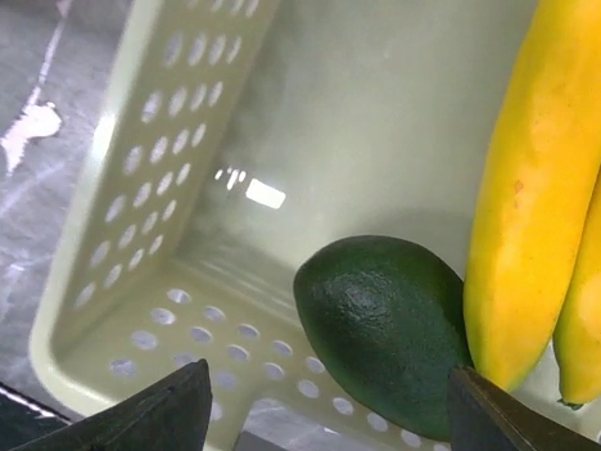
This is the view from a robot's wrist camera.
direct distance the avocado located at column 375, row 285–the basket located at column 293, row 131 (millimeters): 69
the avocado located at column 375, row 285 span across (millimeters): 60
